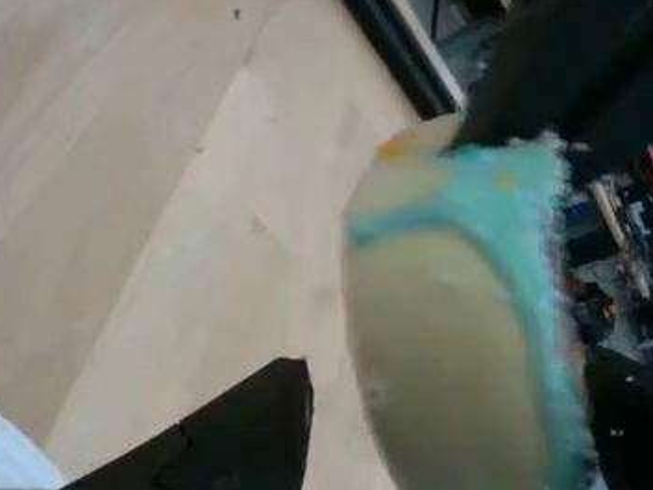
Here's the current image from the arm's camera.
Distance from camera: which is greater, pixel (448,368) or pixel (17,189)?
pixel (17,189)
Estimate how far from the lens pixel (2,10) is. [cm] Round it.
25 cm
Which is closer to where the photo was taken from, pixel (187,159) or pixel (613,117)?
pixel (613,117)
